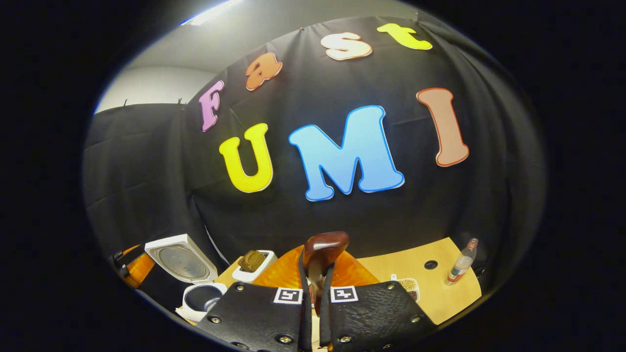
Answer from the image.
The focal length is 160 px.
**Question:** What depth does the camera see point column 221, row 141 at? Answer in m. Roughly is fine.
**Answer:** approximately 0.65 m

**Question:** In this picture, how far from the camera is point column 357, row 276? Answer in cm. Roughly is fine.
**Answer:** approximately 8 cm

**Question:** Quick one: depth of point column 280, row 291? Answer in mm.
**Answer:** approximately 62 mm

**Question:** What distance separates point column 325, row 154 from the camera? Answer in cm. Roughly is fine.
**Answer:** approximately 51 cm

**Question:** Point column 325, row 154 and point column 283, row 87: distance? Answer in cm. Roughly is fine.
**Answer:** approximately 37 cm

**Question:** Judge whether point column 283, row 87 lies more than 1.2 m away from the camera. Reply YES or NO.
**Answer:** NO

